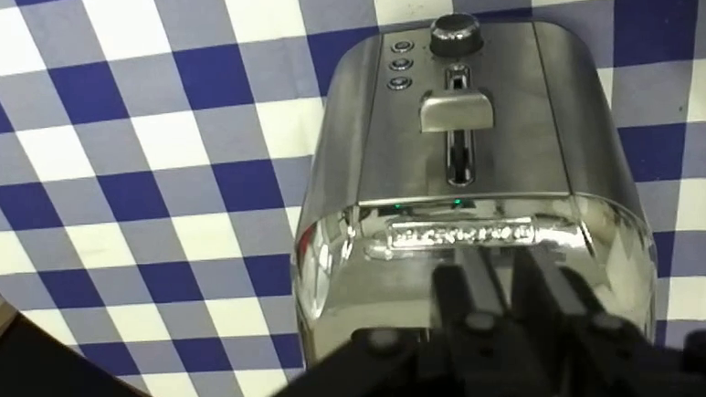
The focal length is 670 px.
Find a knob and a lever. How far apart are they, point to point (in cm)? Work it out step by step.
Knob: pixel (456, 40), depth ≈ 32.3 cm
Lever: pixel (456, 112), depth ≈ 25.3 cm
Gap in the image plane ≈ 4.7 cm
Depth gap = 32.3 - 25.3 = 7.0 cm
Straight-line distance = √(gap in the image plane² + depth gap²) = √(4.7² + 7.0²) = 8.4 cm
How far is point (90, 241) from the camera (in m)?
0.511
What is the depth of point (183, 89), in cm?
42.6
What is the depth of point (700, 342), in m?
0.121
